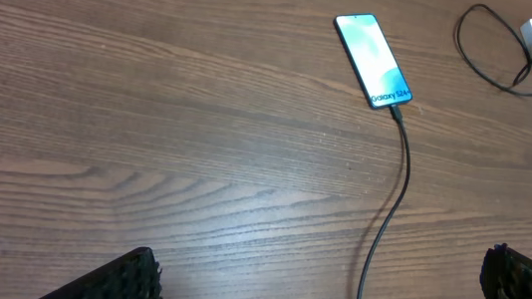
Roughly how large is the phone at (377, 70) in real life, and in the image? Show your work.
True size ≈ 15.4 cm
Endpoints: (351, 15), (393, 104)
Apparent size = √((393 - 351)² + (104 - 15)²) = 98 px
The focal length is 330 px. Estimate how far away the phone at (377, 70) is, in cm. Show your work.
Distance from the camera = focal length × true size / apparent size = 330 × 15.4 / 98 = 51.9 cm
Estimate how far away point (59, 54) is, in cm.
33.8
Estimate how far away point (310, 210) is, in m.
0.376
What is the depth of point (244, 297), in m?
0.321
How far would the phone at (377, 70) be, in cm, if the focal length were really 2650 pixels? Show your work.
Distance from the camera = focal length × true size / apparent size = 2650 × 15.4 / 98 = 416.4 cm
